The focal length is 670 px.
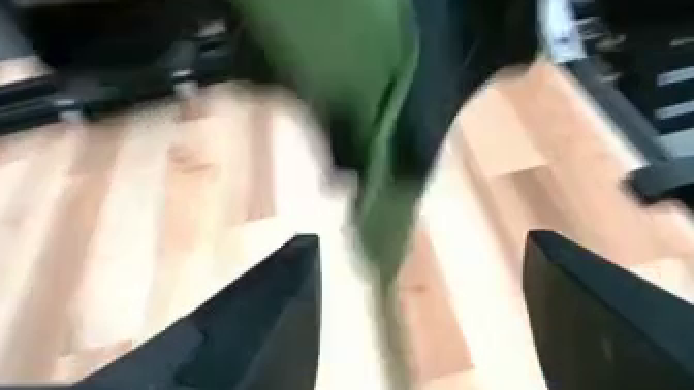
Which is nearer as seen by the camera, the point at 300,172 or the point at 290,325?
the point at 290,325

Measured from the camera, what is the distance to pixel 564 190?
1.329ft

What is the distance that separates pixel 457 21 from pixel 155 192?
421 millimetres

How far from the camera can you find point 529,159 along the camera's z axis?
1.430ft

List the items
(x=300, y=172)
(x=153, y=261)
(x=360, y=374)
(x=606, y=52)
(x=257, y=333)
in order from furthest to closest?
(x=606, y=52), (x=300, y=172), (x=153, y=261), (x=360, y=374), (x=257, y=333)

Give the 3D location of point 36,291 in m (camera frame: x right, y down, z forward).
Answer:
(-0.199, 0.061, 0.438)

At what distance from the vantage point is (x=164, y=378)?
63mm

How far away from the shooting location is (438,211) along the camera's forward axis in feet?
1.360

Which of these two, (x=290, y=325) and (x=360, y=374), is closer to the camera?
(x=290, y=325)

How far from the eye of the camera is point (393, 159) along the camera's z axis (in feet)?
0.304

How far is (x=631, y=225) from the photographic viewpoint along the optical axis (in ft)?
1.217

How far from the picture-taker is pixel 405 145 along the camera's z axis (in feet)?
0.303

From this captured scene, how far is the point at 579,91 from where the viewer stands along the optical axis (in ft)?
1.586

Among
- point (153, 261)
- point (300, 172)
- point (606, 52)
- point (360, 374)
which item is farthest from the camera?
point (606, 52)

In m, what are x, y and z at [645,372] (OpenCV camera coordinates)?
(0.031, 0.018, 0.070)

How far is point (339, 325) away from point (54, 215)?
26.1 cm

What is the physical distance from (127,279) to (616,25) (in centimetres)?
34.9

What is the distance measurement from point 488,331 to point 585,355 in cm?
26.1

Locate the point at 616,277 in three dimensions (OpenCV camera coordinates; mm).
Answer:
(35, 11, 86)

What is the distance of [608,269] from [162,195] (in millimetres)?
439

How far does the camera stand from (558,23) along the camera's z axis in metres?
0.527

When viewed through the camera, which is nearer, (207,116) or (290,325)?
(290,325)
